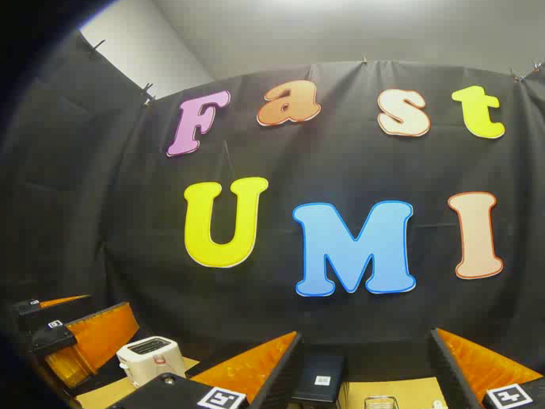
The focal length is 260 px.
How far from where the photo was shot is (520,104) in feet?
2.004

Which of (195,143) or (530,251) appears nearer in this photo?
(530,251)

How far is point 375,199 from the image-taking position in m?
0.712

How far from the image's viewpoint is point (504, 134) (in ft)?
2.037

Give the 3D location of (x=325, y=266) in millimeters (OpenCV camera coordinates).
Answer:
(150, 205, 707)

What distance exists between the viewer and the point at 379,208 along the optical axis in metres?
0.704

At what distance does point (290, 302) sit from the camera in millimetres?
703

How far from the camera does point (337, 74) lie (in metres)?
0.884

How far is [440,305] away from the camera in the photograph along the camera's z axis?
56.1cm

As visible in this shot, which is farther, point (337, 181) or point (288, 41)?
point (288, 41)

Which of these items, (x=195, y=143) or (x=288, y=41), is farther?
(x=288, y=41)

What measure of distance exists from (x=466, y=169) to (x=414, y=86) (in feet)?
1.444

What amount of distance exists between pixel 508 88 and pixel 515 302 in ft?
3.462

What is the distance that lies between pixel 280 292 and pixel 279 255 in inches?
4.87

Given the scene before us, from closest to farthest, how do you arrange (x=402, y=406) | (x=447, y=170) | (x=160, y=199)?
(x=402, y=406), (x=447, y=170), (x=160, y=199)

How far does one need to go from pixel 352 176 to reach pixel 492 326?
72.0cm

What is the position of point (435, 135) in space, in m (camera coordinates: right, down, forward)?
(0.529, -0.290, 0.711)

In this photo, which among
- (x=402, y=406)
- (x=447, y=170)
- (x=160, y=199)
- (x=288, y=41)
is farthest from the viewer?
(x=288, y=41)

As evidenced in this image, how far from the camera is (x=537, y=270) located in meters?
0.434

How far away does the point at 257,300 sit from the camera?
73.3 centimetres

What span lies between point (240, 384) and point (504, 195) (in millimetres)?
916

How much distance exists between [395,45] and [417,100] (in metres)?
1.290

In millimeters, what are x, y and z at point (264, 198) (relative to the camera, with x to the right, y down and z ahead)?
(-27, -21, 807)
